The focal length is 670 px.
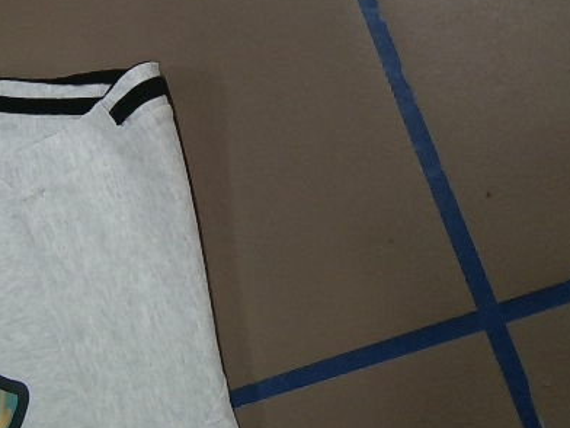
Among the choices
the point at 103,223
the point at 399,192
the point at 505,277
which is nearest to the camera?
the point at 505,277

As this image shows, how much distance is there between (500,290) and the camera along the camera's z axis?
13.42 inches

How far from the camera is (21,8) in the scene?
18.60 inches

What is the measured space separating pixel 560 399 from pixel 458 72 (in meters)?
0.17

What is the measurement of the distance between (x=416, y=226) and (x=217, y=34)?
0.17 m

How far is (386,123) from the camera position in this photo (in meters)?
0.37

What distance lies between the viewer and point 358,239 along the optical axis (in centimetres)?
36.8

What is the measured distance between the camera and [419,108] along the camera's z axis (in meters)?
0.37

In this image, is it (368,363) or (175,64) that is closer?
(368,363)

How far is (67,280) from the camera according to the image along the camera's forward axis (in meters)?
0.42

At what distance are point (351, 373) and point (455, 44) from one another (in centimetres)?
18.5

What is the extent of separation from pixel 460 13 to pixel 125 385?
284mm

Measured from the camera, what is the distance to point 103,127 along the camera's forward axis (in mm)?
423

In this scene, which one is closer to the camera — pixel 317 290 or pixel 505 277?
pixel 505 277

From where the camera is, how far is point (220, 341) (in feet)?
1.27

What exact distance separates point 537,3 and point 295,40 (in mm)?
133

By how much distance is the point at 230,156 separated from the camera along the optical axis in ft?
1.32

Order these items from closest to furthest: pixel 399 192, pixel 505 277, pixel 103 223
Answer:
pixel 505 277, pixel 399 192, pixel 103 223

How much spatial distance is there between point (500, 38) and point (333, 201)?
0.405 ft

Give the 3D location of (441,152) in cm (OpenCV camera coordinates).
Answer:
(8.3, -3.3, 36.0)

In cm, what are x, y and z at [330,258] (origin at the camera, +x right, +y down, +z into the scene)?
(2.5, 2.4, 37.2)

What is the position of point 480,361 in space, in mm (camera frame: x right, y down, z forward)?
(96, 73, 340)

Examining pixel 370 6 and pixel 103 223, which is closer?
pixel 370 6
